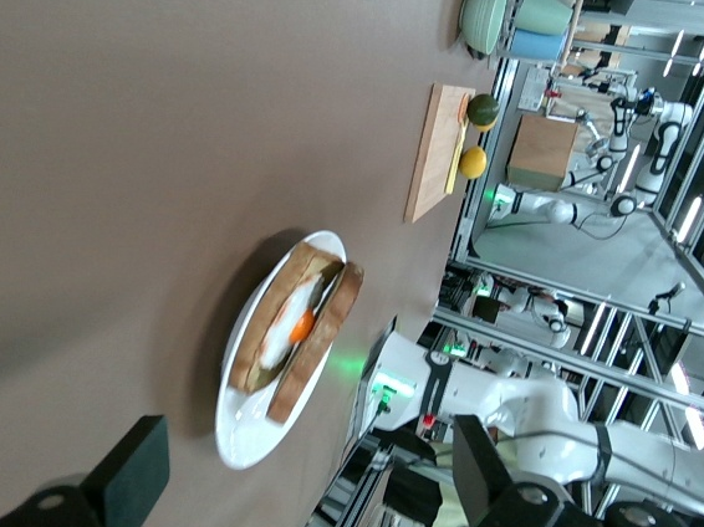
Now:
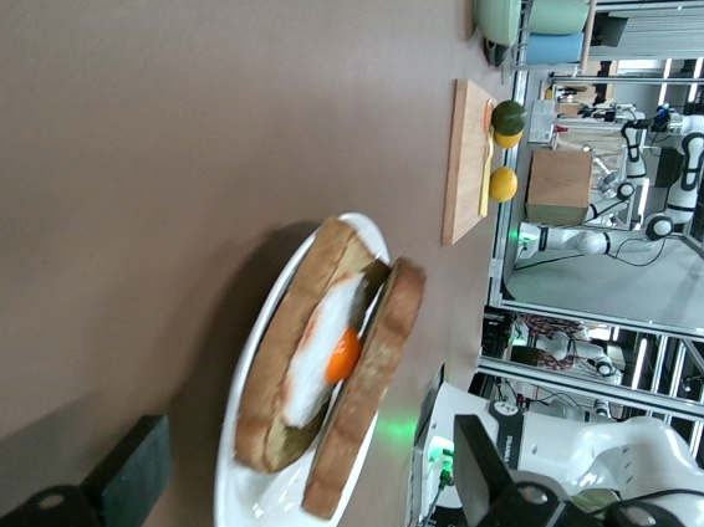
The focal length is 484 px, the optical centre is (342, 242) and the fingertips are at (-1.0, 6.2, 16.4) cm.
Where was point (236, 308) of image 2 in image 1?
[236, 292]
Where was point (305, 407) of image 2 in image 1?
[274, 357]
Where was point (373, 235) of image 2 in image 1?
[335, 242]
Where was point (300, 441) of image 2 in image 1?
[268, 376]
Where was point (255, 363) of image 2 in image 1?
[246, 329]
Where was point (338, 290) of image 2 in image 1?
[302, 288]
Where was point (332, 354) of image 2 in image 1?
[294, 327]
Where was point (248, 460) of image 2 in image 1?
[236, 385]
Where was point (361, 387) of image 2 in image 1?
[310, 349]
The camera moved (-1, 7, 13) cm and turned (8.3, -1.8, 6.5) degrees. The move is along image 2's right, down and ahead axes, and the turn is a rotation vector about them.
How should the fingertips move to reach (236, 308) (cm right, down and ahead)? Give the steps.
Same point in image 1: (236, 292)
Lens distortion: small
With the camera's turn undone = (236, 292) rotated by (-8.3, 1.8, -6.5) degrees = (260, 375)
Shift in y = 375 − 308 = 67 px
Pixels from centre = 375 − 242 = 133 px
Depth = (focal length × move down − pixels from centre × move ahead) / shift = (484 × 7 − 133 × 13) / 67 = (3388 − 1729) / 67 = 1659 / 67 = 24.8 cm
Right of the camera = (x − centre x) × depth / focal length = (236 − 342) × 24.8 / 484 = -5.4 cm
Down from the camera = (y − centre y) × depth / focal length = (308 − 242) × 24.8 / 484 = 3.4 cm
From the fingertips = (right, down, depth) − fingertips = (-5.4, 3.4, 24.8) − (-1.0, 6.2, 16.4) = (-4.4, -2.8, 8.4) cm
If I closed now, would that point be between the fingertips? no
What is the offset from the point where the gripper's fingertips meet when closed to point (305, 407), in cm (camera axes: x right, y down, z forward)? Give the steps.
Same point in image 1: (274, 357)
Lens distortion: small
With the camera's turn undone = (274, 357) rotated by (-8.3, 1.8, -6.5) degrees = (305, 440)
Shift in y = 440 − 407 = 33 px
Pixels from centre = 440 − 242 = 198 px
Depth = (focal length × move down − pixels from centre × move ahead) / shift = (484 × 7 − 198 × 13) / 33 = (3388 − 2574) / 33 = 814 / 33 = 24.7 cm
Right of the camera = (x − centre x) × depth / focal length = (305 − 342) × 24.7 / 484 = -1.9 cm
Down from the camera = (y − centre y) × depth / focal length = (407 − 242) × 24.7 / 484 = 8.4 cm
From the fingertips = (right, down, depth) − fingertips = (-1.9, 8.4, 24.7) − (-1.0, 6.2, 16.4) = (-0.9, 2.2, 8.3) cm
If I closed now, would that point be between the fingertips? no
